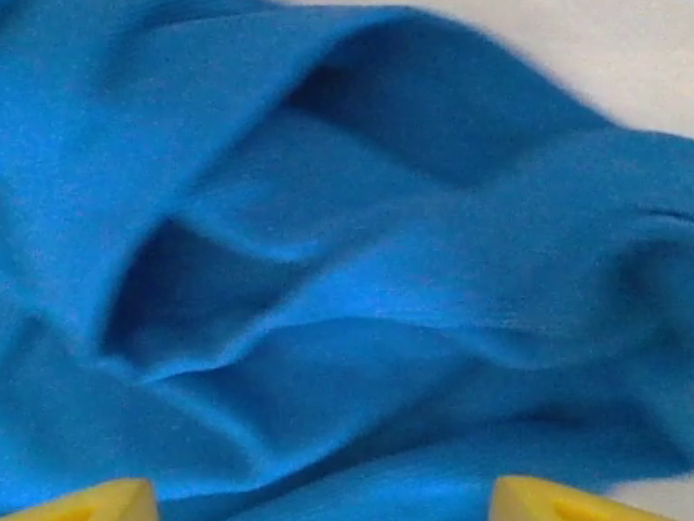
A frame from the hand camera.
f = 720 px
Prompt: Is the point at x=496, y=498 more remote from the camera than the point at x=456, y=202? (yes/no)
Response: no

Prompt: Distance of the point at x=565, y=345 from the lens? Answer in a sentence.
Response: In camera coordinates, the point at x=565, y=345 has a depth of 6.5 inches.

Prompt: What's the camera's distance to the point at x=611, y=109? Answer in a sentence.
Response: The distance between the camera and the point at x=611, y=109 comes out to 7.0 inches.

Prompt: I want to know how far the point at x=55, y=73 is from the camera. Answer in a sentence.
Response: From where the picture was taken, the point at x=55, y=73 is about 7.0 inches away.

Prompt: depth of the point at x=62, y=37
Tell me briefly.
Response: The depth of the point at x=62, y=37 is 7.1 inches.

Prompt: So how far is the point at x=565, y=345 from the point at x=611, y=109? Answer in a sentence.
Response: The point at x=611, y=109 lies at a distance from the point at x=565, y=345 of about 2.4 inches.

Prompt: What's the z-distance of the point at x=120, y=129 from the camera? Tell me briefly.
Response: The depth of the point at x=120, y=129 is 6.9 inches.

